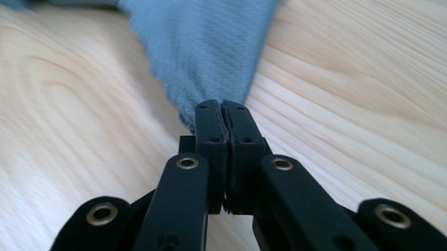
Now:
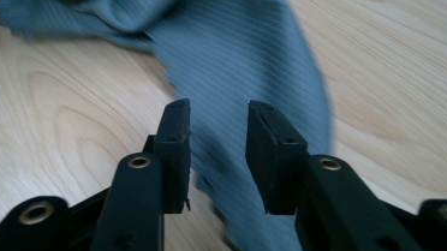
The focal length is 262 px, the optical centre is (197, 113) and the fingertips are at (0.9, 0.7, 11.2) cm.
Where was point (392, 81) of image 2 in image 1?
[343, 22]
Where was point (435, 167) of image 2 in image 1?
[381, 93]
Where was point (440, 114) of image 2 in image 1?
[386, 49]
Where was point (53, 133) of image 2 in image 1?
[21, 79]
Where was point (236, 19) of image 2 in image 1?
out of view
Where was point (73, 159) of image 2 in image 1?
[42, 99]
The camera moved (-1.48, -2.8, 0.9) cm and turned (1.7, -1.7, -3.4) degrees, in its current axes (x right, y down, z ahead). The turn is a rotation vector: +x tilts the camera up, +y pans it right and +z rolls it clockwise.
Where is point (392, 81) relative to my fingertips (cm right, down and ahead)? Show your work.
In image 1: (343, 22)
Lens distortion: small
Without the rotation = (343, 22) rotated by (-1.7, 1.7, 3.4) degrees = (357, 38)
Parallax in y = 38 − 81 = -43 px
Pixels from centre = 38 − 113 = -75 px
Depth = (focal length × move down − pixels from centre × move ahead) ÷ parallax = (262 × (-2.8) − (-75) × 0.9) ÷ (-43) = (-733.6 − (-67.5)) ÷ (-43) = -666.1 ÷ (-43) = 15.5 cm
Right of the camera = (x − centre x) × depth ÷ focal length = (392 − 197) × 15.5 ÷ 262 = 11.5 cm
Down from the camera = (y − centre y) × depth ÷ focal length = (81 − 113) × 15.5 ÷ 262 = -1.9 cm
Offset = (right, down, depth) − fingertips = (11.5, -1.9, 15.5) − (0.9, 0.7, 11.2) = (10.6, -2.6, 4.3) cm
Between the fingers? no
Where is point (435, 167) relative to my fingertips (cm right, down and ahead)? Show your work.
In image 1: (381, 93)
Lens distortion: small
Without the rotation = (381, 93) rotated by (-1.7, 1.7, 3.4) degrees = (393, 112)
Parallax in y = 112 − 167 = -55 px
Pixels from centre = 112 − 113 = -1 px
Depth = (focal length × move down − pixels from centre × move ahead) ÷ parallax = (262 × (-2.8) − (-1) × 0.9) ÷ (-55) = (-733.6 − (-0.9)) ÷ (-55) = -732.7 ÷ (-55) = 13.3 cm
Right of the camera = (x − centre x) × depth ÷ focal length = (435 − 197) × 13.3 ÷ 262 = 12.1 cm
Down from the camera = (y − centre y) × depth ÷ focal length = (167 − 113) × 13.3 ÷ 262 = 2.7 cm
Offset = (right, down, depth) − fingertips = (12.1, 2.7, 13.3) − (0.9, 0.7, 11.2) = (11.2, 2.0, 2.1) cm
Between the fingers? no
